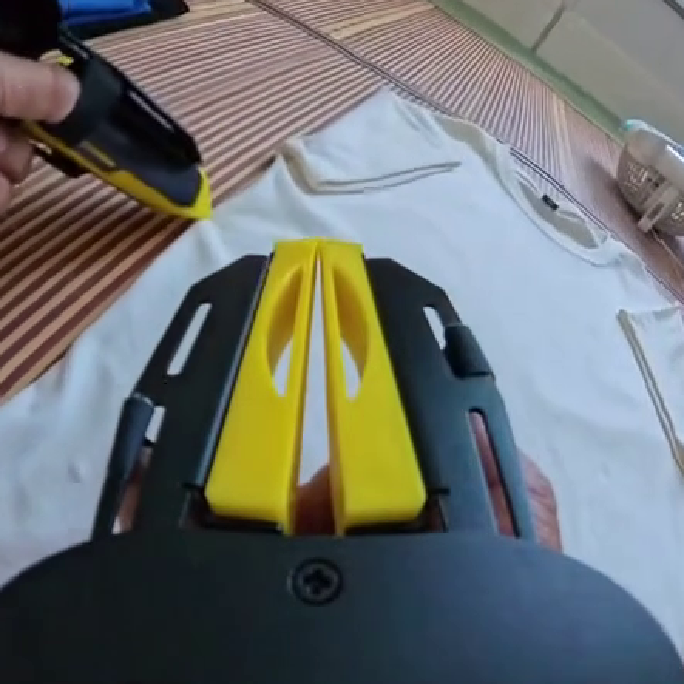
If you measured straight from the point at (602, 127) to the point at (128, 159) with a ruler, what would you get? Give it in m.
1.935
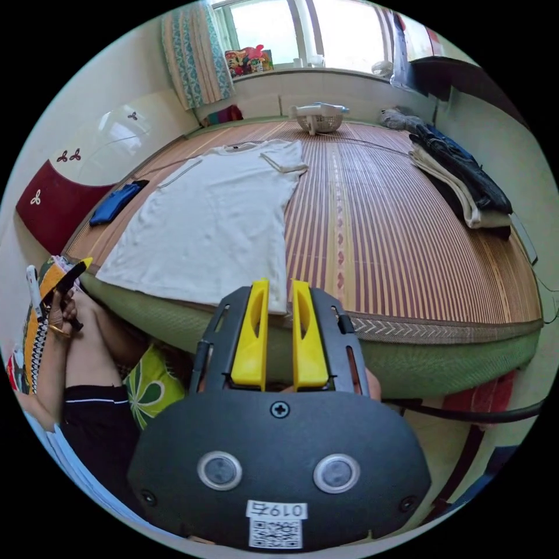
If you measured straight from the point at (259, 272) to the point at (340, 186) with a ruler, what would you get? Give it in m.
0.405
